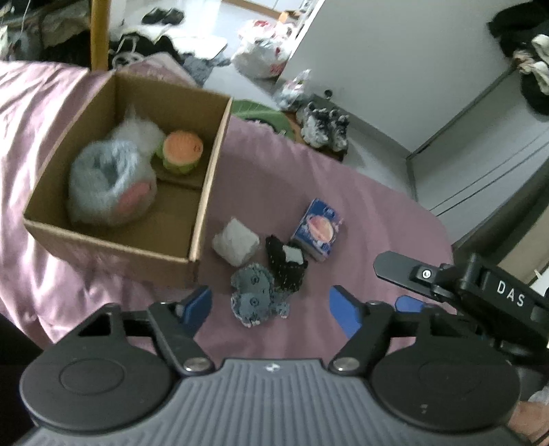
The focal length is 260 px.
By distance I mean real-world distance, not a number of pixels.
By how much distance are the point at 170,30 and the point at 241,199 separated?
149.4 cm

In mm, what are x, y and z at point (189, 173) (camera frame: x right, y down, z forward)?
(-96, -65, 285)

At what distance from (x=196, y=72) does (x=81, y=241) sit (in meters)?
1.164

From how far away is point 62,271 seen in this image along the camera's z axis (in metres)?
0.193

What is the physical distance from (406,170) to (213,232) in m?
1.403

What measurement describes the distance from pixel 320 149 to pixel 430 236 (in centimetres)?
75.4

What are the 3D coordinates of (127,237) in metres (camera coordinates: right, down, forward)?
(-0.149, 0.008, 0.234)

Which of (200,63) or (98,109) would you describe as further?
(200,63)

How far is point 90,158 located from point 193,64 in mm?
1136

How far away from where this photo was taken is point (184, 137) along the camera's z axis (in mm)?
272

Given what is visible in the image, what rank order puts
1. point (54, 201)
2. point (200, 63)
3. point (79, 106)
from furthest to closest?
point (200, 63) → point (79, 106) → point (54, 201)

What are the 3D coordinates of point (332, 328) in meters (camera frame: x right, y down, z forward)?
(0.071, 0.116, 0.278)

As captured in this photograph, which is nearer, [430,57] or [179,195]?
[179,195]

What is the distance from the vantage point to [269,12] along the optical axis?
1615 millimetres

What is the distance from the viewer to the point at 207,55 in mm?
1081

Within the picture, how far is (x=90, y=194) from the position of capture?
17.8 centimetres

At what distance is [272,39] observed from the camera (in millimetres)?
963

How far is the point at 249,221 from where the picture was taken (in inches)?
11.81

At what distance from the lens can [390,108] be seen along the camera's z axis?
1.134 m

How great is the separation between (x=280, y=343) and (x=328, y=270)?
110 millimetres

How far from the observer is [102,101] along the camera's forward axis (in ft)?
0.674

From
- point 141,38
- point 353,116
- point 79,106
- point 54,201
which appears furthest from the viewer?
point 353,116

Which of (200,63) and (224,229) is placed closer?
(224,229)
